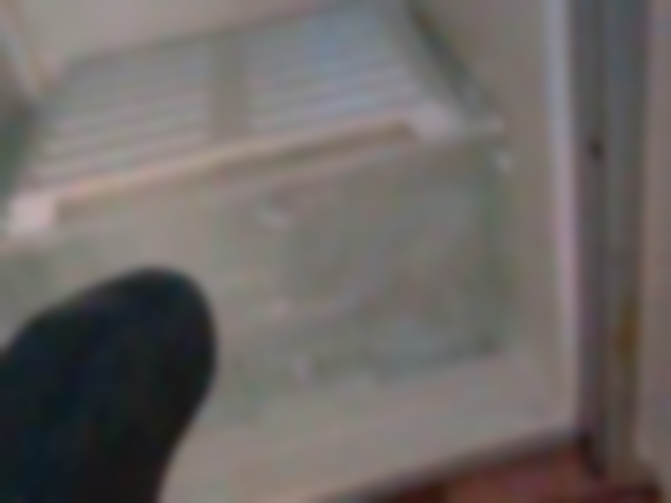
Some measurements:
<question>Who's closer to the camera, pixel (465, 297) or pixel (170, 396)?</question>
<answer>pixel (170, 396)</answer>
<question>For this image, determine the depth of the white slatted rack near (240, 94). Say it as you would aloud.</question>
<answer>fifty-eight centimetres</answer>
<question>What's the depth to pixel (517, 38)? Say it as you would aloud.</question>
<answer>forty-six centimetres</answer>
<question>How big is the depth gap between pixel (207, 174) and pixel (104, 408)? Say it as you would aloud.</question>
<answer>forty-five centimetres</answer>
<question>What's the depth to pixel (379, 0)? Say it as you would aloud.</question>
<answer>sixty-eight centimetres</answer>
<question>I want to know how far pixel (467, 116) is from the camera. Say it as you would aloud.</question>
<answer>fifty-two centimetres</answer>
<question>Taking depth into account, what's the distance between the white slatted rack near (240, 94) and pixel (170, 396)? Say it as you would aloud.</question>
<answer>fifty-one centimetres</answer>
